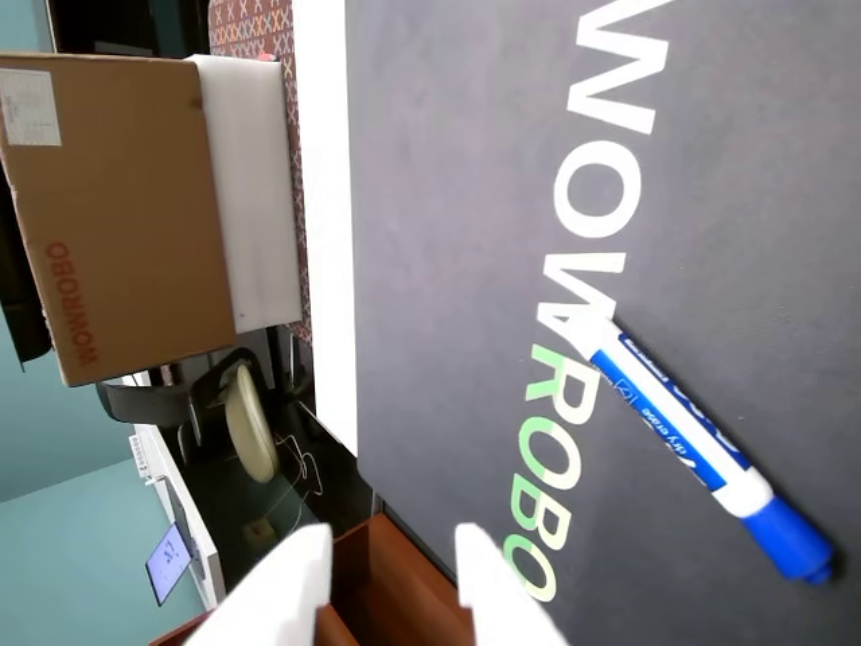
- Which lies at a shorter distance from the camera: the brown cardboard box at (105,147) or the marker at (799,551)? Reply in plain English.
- Between the brown cardboard box at (105,147) and the marker at (799,551), the one closer to the camera is the marker.
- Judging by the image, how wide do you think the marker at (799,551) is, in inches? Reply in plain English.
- The marker at (799,551) is approximately 0.7 inches in width.
